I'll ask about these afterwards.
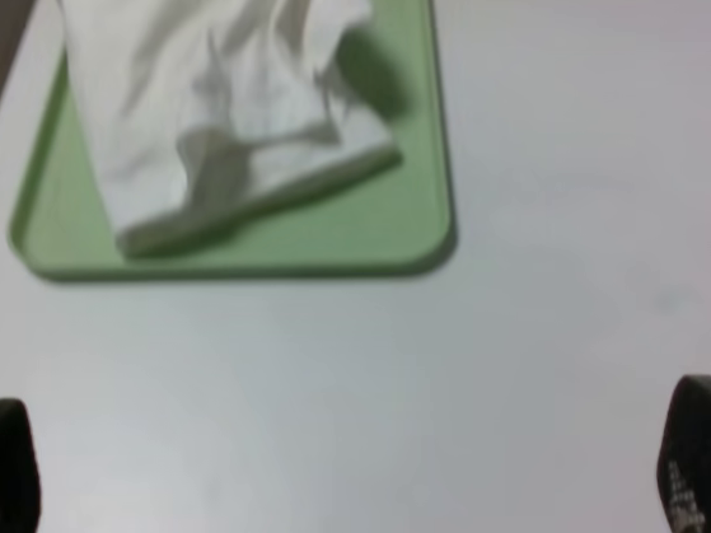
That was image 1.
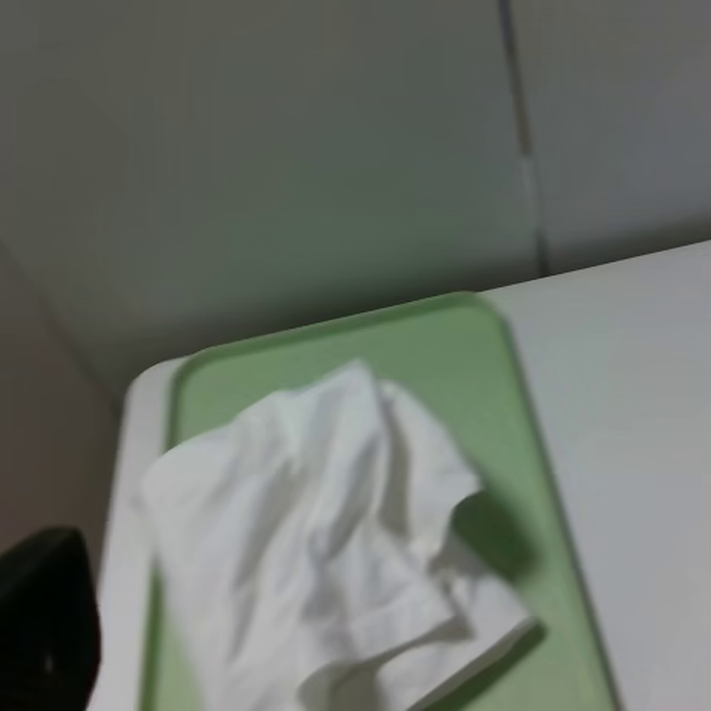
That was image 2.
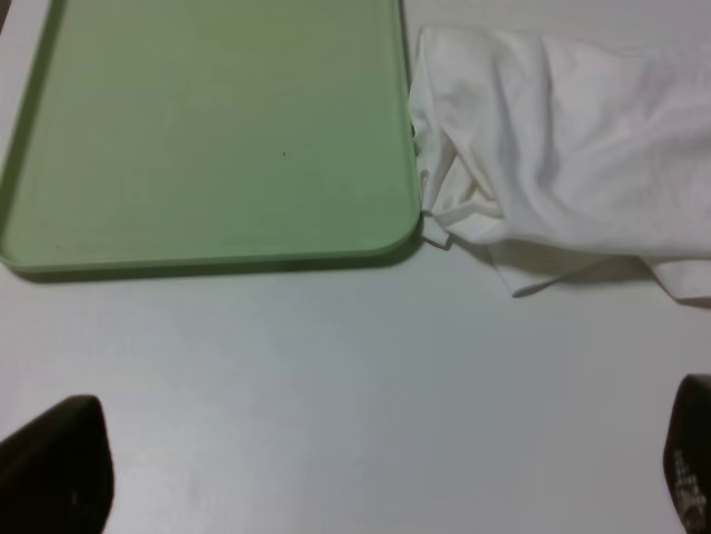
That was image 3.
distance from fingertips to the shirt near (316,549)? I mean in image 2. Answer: around 343 mm
